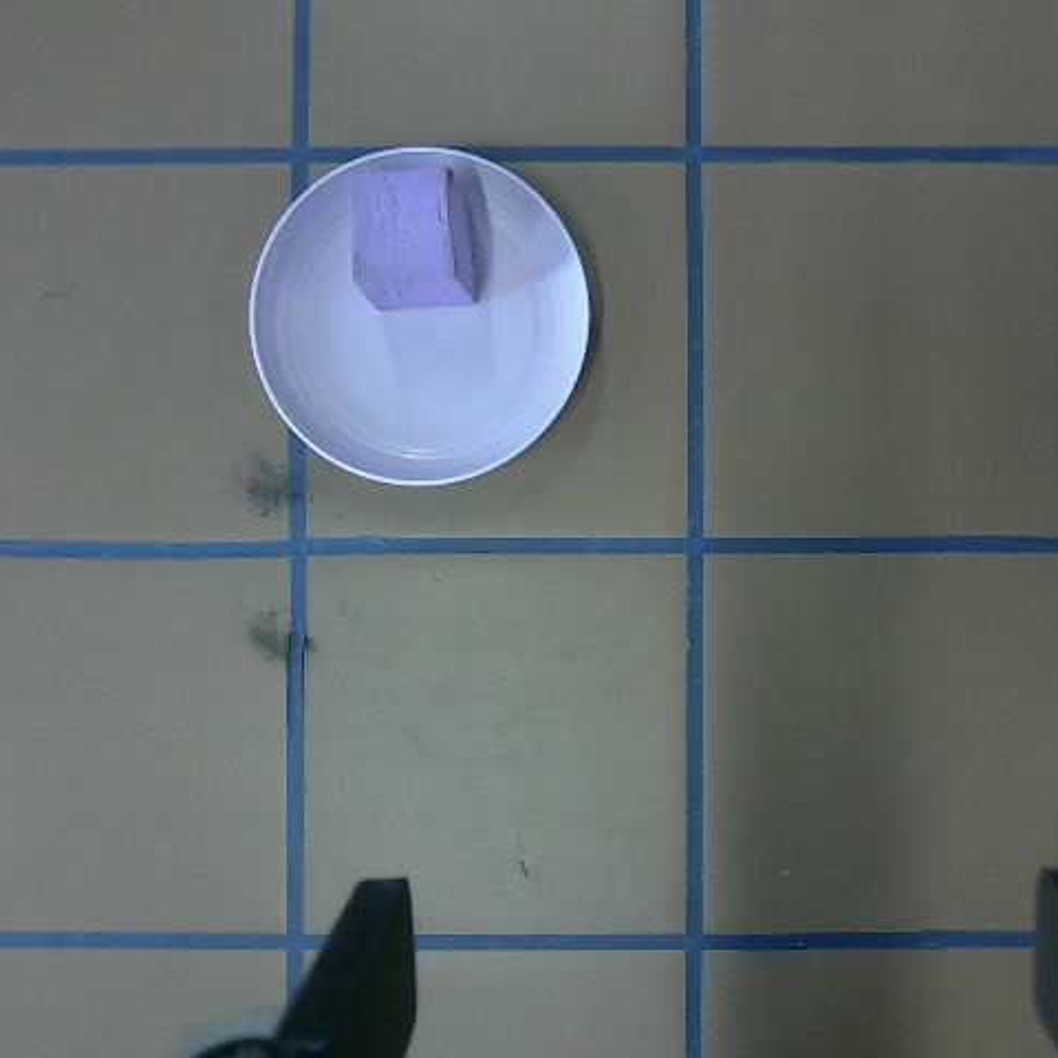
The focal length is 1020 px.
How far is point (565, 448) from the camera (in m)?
0.620
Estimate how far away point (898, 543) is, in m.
0.619
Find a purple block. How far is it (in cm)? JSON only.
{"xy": [413, 232], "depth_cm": 55.6}
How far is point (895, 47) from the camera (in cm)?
62.5
